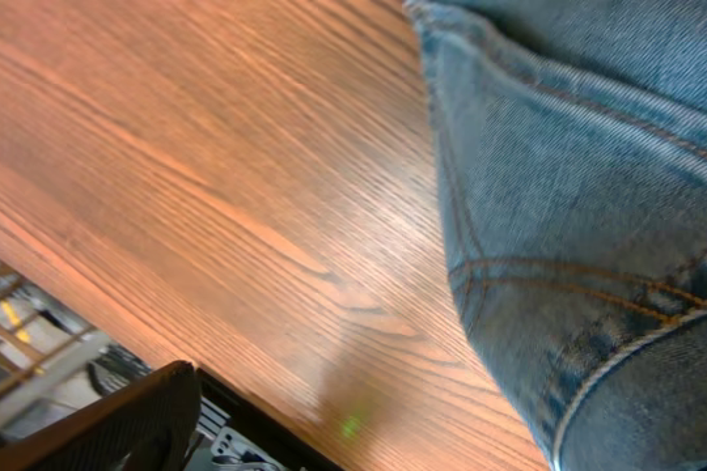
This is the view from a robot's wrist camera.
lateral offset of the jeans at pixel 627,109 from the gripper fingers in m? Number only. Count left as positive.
-0.084
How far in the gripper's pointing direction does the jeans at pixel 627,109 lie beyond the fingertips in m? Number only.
0.092
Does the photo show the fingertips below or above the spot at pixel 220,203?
below
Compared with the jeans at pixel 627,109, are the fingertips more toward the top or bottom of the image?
bottom
